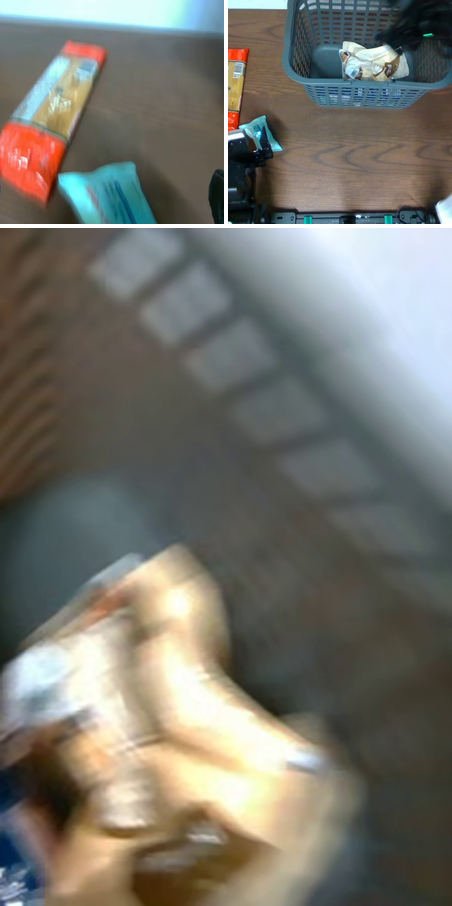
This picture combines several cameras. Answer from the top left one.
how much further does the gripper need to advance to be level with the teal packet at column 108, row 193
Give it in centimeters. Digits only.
6.0
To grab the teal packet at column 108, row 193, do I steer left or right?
right
